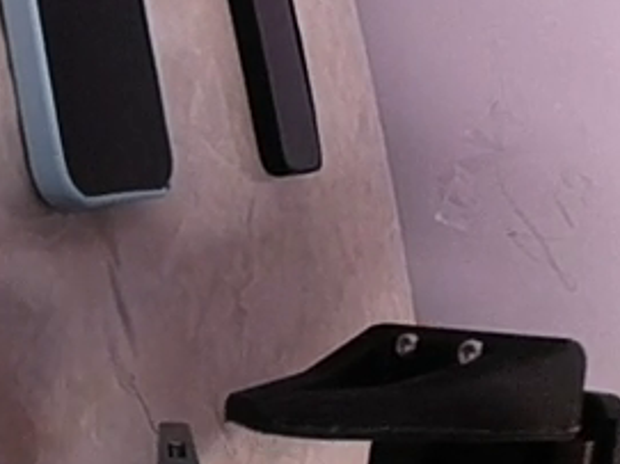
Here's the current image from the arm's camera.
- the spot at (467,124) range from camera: 30.5 in.
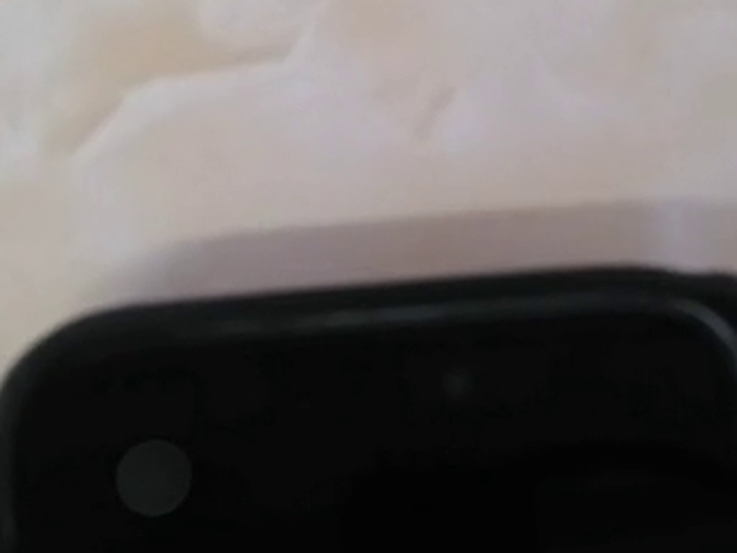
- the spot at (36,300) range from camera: 4.5 in.
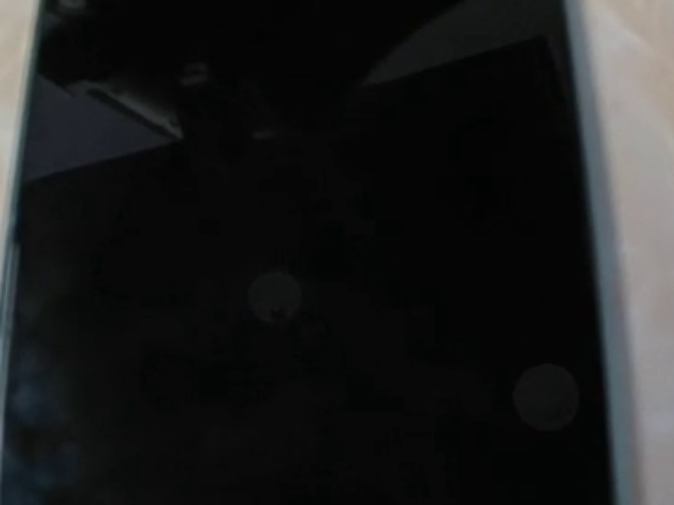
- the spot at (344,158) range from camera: 4.4 in.
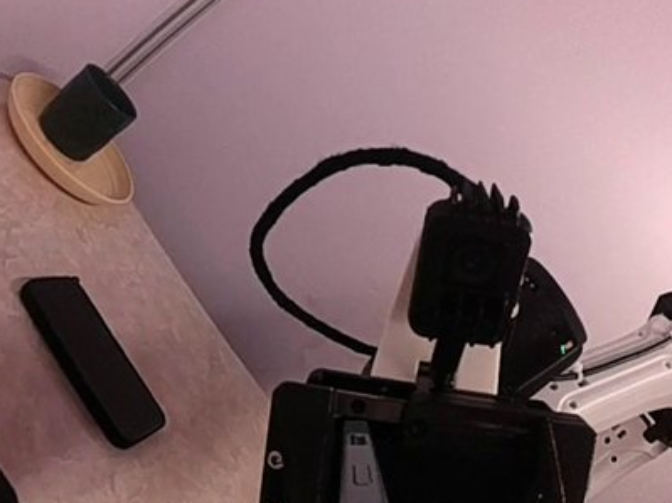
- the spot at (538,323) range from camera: 12.0 in.
